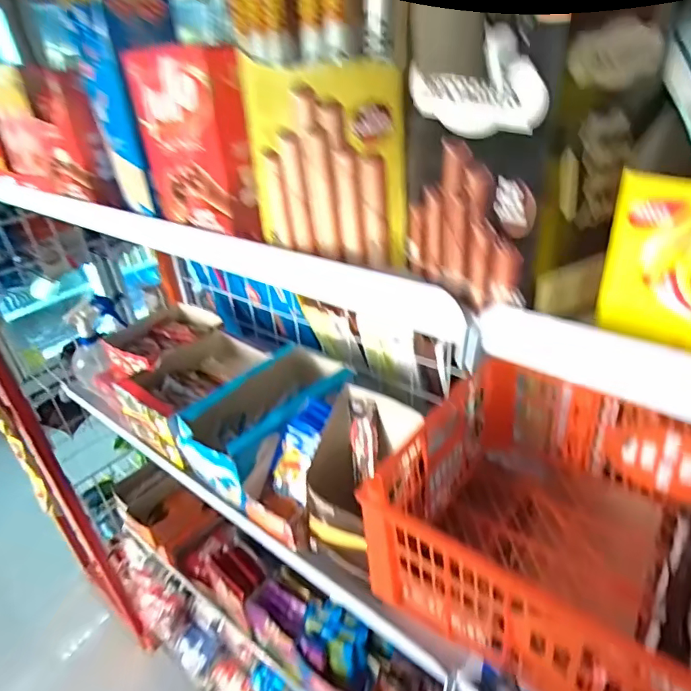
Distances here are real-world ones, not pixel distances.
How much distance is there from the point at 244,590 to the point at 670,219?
88.1 centimetres

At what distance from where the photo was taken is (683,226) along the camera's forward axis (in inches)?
8.43

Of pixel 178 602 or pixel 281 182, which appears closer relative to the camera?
pixel 281 182

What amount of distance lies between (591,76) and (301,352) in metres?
0.653

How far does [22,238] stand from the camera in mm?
889

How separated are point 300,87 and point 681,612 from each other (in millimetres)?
525

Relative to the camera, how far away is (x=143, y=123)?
0.421 m

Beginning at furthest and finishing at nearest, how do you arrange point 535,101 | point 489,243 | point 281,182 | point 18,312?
1. point 18,312
2. point 281,182
3. point 489,243
4. point 535,101

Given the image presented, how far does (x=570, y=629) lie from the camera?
368mm

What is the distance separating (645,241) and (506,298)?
6.9 centimetres

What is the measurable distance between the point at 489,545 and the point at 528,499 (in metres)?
0.080

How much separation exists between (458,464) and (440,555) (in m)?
0.178

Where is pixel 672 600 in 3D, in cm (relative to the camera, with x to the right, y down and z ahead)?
(29.3, 22.9, 45.2)

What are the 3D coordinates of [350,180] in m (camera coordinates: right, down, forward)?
(0.003, -0.109, 0.335)

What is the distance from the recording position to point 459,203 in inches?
10.94

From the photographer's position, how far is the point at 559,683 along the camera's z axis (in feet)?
1.307

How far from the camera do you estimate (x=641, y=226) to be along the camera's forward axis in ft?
0.754

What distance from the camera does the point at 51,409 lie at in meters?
1.010

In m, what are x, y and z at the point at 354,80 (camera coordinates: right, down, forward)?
(0.005, -0.159, 0.303)

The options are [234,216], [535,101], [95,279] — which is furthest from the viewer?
[95,279]

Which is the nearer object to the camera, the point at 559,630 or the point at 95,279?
the point at 559,630

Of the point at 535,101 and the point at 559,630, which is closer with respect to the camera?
the point at 535,101

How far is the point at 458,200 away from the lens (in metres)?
0.278
